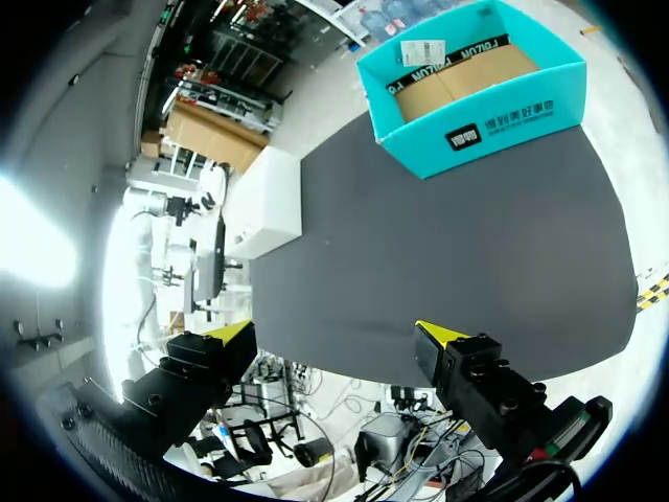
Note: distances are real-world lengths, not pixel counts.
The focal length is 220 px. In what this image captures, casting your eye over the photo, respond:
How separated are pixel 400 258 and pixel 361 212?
15.8 centimetres

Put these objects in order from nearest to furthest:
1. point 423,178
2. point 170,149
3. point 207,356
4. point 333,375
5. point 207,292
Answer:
point 207,356 → point 423,178 → point 333,375 → point 207,292 → point 170,149

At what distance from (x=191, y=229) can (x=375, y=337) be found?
4.990 meters

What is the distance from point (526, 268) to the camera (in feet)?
0.831

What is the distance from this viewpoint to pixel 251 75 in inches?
140.21

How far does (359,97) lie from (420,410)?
2534 millimetres

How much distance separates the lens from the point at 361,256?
1.665 ft

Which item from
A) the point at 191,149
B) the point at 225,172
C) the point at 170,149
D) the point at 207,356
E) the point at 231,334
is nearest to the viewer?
the point at 207,356

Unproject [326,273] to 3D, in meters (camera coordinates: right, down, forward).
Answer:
(-0.026, 0.071, 0.584)

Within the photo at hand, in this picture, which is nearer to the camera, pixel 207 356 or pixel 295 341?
pixel 207 356

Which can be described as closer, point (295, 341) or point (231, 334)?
point (231, 334)

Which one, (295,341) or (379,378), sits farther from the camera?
(295,341)

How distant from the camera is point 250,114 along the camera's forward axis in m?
2.968

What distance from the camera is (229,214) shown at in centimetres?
89.3

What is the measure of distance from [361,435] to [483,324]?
1009mm

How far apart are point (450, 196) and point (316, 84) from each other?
313.6cm

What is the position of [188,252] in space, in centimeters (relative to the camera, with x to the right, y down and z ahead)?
(-268.4, 10.7, 339.0)

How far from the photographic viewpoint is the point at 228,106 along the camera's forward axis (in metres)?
2.685

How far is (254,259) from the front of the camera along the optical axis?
932 millimetres

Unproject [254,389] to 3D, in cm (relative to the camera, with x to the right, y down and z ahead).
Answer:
(-75.8, 132.5, 164.2)

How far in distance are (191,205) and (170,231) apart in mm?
3794

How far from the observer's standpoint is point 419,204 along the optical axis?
416mm

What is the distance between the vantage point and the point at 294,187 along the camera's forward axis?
715 mm
